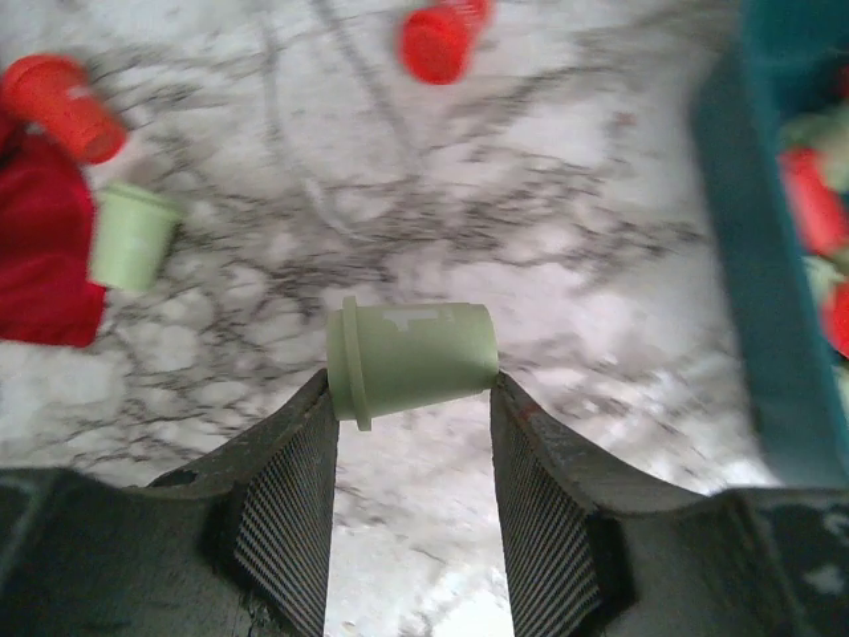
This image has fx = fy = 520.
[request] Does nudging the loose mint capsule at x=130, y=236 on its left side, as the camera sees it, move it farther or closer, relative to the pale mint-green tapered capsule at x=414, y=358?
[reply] closer
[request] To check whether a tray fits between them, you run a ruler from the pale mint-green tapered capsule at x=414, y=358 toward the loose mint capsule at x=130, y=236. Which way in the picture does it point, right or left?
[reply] left
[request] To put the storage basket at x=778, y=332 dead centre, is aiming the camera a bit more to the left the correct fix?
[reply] no
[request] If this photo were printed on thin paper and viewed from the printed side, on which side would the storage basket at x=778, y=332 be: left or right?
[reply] right
